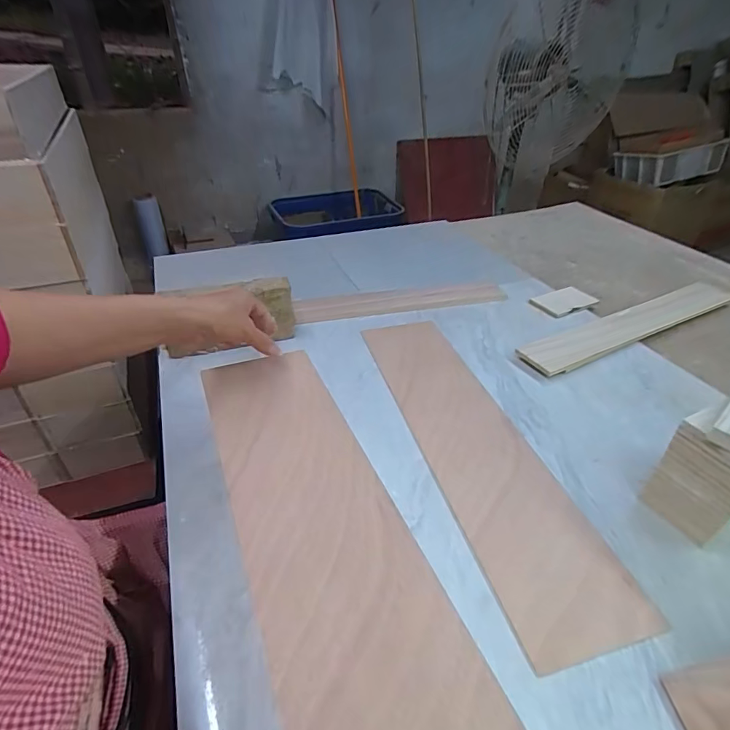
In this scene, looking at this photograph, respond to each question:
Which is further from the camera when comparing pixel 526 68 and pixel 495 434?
pixel 526 68

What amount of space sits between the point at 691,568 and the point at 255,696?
1.432ft

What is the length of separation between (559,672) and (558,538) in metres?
0.13

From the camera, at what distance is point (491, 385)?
67.9 centimetres

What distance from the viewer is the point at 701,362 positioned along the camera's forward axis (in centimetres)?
77.5

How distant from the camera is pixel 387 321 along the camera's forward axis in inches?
32.50

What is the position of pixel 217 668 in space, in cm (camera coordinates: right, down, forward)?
(-12.5, 25.7, 36.9)

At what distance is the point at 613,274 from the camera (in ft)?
3.40

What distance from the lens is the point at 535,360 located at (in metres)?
0.71

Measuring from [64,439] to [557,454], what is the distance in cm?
79.5

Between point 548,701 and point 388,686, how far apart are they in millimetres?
153

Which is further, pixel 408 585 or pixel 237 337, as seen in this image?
pixel 237 337

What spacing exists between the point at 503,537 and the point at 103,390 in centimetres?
66.0

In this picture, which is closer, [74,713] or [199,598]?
[74,713]

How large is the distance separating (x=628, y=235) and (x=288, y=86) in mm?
1883

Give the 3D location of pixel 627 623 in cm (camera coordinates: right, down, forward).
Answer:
(24.1, 23.8, 40.0)

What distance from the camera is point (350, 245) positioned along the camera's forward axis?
3.771 feet

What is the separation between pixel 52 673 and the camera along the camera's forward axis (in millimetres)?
208

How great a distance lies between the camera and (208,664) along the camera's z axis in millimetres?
371

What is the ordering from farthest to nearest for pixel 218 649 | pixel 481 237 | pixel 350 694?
pixel 481 237, pixel 218 649, pixel 350 694

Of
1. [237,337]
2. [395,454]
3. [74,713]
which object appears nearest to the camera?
[74,713]

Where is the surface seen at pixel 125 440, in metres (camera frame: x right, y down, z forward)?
(-0.441, 0.139, 0.803)

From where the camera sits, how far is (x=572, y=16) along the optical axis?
1215 mm
